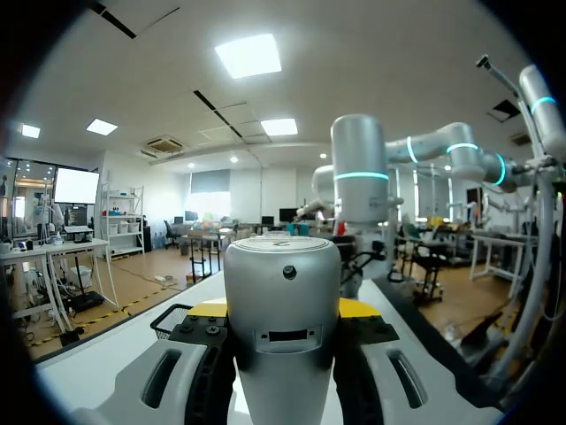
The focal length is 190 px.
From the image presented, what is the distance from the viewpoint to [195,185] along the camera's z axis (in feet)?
16.540

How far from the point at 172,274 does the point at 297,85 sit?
344.0 centimetres

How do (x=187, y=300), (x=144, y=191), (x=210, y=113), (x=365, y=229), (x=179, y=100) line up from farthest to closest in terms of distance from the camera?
(x=144, y=191)
(x=210, y=113)
(x=179, y=100)
(x=187, y=300)
(x=365, y=229)

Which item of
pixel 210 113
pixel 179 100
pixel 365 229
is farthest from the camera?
pixel 210 113

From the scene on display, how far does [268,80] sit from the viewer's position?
1839mm

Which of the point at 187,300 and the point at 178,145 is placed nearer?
the point at 187,300

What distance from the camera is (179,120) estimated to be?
99.04 inches

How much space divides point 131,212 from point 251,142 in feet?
11.866

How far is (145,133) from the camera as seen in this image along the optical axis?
2.616 metres

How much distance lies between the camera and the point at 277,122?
9.761ft

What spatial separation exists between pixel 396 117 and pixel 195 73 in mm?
3005

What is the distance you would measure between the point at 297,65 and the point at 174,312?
2.302 metres

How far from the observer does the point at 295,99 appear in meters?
2.294

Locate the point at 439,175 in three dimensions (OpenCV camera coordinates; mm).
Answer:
(3924, -1106, 3576)

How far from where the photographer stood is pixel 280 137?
3.678m

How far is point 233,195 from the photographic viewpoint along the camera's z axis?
493.1 centimetres

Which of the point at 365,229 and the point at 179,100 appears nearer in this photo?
the point at 365,229

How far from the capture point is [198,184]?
503.2 cm

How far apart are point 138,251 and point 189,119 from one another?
3626 mm

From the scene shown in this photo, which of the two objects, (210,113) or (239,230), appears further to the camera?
(239,230)

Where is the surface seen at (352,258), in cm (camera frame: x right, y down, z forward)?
(10.2, 6.4, 27.8)

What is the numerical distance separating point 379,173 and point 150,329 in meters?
0.515

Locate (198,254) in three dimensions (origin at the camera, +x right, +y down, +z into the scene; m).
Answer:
(-2.005, 0.815, 3.857)
